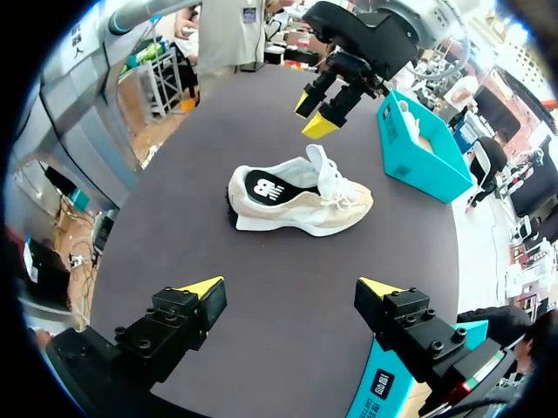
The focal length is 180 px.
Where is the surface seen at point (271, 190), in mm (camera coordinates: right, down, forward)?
(-34, -40, 305)

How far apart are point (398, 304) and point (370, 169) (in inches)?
18.58

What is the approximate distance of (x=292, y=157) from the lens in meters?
0.443

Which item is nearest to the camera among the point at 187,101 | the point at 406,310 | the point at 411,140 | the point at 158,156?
the point at 406,310

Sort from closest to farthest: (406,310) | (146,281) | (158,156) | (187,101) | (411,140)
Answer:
1. (406,310)
2. (146,281)
3. (411,140)
4. (158,156)
5. (187,101)

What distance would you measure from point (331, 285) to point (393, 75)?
13.71 inches

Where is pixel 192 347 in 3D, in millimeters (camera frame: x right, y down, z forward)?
(-44, 59, 56)

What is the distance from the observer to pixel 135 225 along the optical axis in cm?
30.5

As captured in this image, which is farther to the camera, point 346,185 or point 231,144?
point 231,144

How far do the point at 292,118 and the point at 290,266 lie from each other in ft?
1.419

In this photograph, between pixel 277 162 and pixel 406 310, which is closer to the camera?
pixel 406 310

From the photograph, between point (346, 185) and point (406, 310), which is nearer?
point (406, 310)

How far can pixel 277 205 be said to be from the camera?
10.99 inches

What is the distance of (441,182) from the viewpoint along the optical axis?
41.4 centimetres

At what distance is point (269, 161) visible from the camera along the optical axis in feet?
1.398

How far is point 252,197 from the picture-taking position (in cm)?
28.1

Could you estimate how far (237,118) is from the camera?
483 mm

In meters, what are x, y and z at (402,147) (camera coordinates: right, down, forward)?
(0.290, -0.175, 0.397)

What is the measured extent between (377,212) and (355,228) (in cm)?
8.2

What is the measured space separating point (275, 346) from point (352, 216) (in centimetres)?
28.1

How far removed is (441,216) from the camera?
1.478 ft

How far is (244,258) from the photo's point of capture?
32.4 centimetres

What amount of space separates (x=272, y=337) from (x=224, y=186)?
1.048ft
